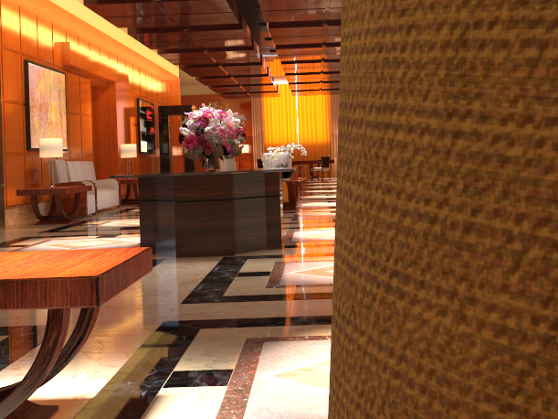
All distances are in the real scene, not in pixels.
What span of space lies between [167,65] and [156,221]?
19321 millimetres

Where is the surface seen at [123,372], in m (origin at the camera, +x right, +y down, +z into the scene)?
(-0.62, 0.65, 3.32)

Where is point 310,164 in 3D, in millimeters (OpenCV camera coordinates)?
(1143, -1670, 29775)

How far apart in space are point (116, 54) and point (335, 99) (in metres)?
16.4

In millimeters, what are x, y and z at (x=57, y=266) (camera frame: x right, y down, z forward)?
(-662, 168, 2454)

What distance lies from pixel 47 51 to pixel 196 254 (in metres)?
8.32

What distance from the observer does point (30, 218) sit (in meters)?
13.4

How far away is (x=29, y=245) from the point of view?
8897 mm

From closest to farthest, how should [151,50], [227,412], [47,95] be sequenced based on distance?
1. [227,412]
2. [47,95]
3. [151,50]

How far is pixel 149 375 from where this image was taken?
3258mm

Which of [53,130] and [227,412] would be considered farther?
[53,130]

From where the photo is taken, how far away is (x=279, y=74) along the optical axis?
31497 millimetres

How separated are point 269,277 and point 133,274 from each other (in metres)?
3.18

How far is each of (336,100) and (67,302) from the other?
32.6 meters

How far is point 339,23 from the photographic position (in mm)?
14872

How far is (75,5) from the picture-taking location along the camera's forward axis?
1602 cm

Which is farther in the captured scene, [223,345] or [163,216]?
[163,216]

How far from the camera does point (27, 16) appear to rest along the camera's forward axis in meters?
13.2

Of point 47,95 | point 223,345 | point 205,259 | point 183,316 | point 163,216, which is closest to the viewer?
point 223,345

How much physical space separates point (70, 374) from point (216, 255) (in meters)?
3.88

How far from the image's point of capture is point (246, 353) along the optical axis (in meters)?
3.55

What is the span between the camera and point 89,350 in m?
3.73

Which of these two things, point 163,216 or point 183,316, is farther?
point 163,216
